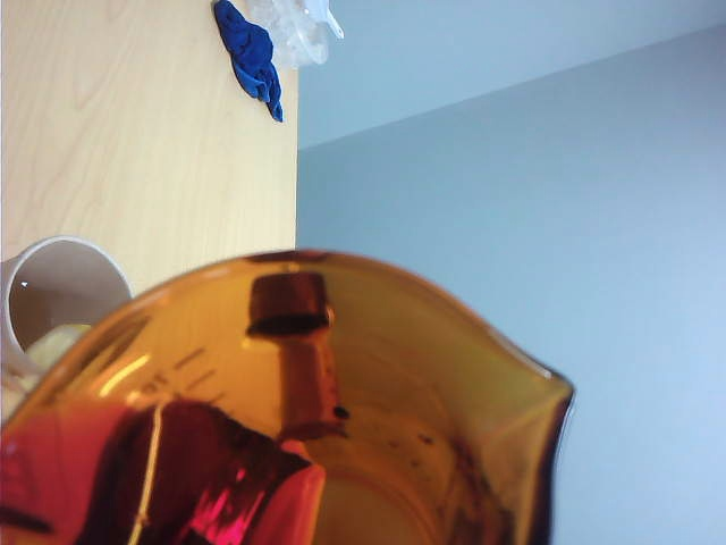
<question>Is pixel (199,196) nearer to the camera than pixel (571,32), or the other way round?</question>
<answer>pixel (199,196)</answer>
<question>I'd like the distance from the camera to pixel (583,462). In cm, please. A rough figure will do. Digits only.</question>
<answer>142</answer>
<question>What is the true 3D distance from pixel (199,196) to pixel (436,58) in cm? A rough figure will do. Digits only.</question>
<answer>175</answer>
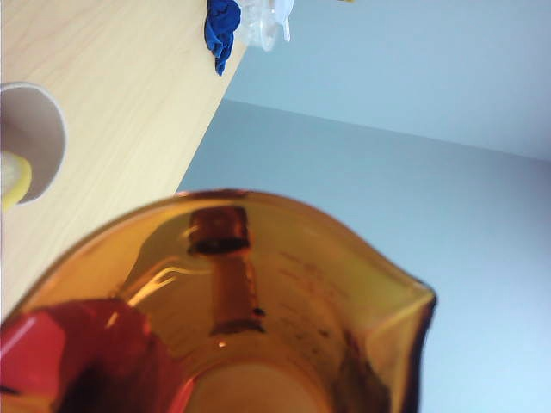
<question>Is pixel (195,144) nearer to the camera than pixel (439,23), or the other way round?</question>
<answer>pixel (195,144)</answer>
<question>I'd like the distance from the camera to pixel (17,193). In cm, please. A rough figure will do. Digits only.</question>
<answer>20</answer>
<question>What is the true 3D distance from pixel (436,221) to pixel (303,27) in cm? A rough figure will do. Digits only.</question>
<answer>115</answer>
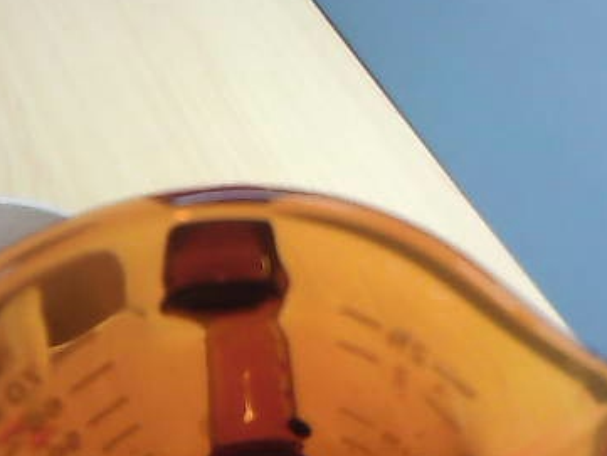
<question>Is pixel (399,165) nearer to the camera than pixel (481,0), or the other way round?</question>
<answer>pixel (399,165)</answer>
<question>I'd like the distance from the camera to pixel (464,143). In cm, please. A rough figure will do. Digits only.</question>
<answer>202</answer>
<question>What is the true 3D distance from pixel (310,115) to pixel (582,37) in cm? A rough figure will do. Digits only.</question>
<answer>129</answer>
